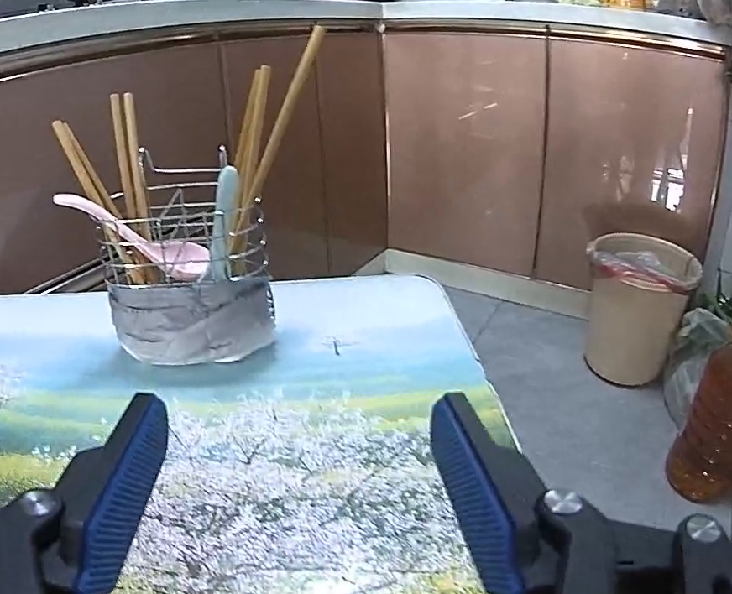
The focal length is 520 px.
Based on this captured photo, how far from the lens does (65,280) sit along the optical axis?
647 millimetres

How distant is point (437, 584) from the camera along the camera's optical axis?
25.0 centimetres

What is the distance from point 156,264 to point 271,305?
0.10 metres

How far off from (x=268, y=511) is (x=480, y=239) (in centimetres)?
115.9

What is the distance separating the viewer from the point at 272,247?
1.06 meters

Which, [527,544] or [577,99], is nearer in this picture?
[527,544]

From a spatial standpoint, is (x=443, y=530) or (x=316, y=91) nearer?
(x=443, y=530)

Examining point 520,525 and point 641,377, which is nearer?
point 520,525

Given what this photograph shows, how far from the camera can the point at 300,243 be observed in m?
1.14

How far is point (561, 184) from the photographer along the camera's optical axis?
3.838ft

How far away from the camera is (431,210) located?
54.94 inches

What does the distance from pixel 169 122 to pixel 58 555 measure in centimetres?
79.5

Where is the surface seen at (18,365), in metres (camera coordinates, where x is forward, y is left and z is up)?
(0.411, 0.332, -0.072)

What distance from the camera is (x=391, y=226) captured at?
1.48 meters

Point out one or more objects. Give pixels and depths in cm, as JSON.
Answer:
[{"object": "pale blue utensil", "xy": [224, 219], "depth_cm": 37.3}, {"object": "pink spoon", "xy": [183, 260], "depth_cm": 41.3}, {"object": "desk", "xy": [291, 504], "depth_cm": 30.0}]

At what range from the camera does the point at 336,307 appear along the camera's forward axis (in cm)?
51.3

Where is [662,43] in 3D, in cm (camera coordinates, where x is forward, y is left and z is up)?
(88.5, -66.7, 52.8)

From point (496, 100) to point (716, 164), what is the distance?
0.56 meters
